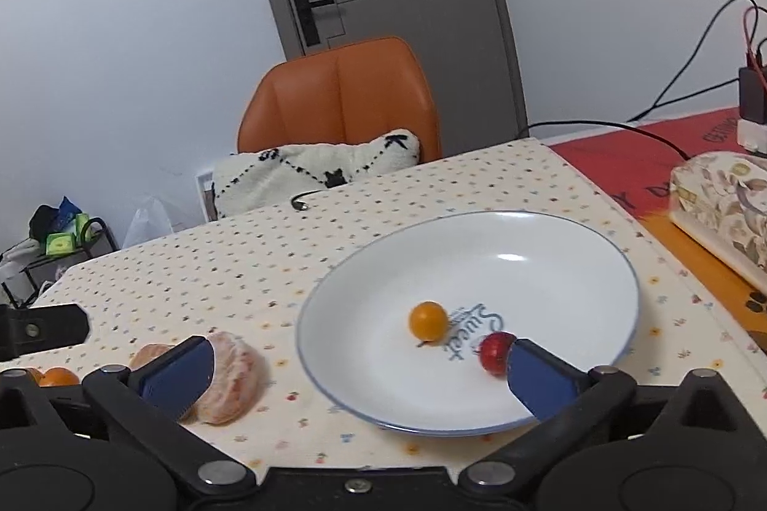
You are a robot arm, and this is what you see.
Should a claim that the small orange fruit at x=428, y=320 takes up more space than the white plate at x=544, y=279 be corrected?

Yes

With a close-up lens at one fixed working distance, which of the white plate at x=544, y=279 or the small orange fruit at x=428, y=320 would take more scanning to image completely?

The white plate

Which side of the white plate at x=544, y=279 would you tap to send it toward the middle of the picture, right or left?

Right

